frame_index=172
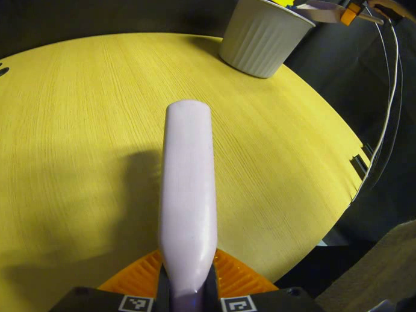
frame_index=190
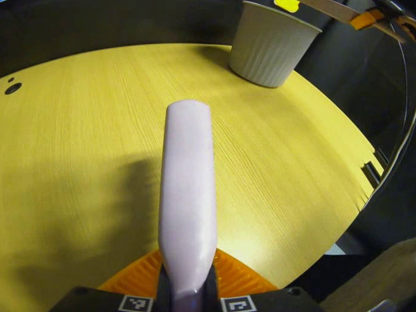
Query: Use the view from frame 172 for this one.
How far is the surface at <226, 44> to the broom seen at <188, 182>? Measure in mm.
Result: 480 mm
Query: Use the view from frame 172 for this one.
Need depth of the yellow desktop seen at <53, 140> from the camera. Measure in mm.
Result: 200 mm
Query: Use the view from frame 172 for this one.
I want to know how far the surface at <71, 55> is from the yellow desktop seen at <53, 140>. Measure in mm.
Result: 283 mm
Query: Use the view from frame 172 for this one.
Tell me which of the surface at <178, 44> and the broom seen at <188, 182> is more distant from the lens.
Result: the surface at <178, 44>
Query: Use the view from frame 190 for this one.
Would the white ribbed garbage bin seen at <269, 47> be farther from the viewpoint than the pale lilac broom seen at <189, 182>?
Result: yes
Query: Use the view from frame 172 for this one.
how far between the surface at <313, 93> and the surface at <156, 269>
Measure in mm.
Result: 719 mm
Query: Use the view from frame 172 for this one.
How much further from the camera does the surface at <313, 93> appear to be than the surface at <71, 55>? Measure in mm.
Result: 279 mm
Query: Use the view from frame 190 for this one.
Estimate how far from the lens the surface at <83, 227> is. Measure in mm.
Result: 185 mm
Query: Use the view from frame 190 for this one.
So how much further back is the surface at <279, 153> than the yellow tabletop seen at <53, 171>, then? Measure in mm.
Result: 131 mm
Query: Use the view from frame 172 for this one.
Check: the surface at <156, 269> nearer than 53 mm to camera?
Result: no
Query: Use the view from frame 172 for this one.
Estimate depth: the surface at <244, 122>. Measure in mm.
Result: 343 mm
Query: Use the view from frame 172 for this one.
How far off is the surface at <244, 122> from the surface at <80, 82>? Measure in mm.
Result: 313 mm
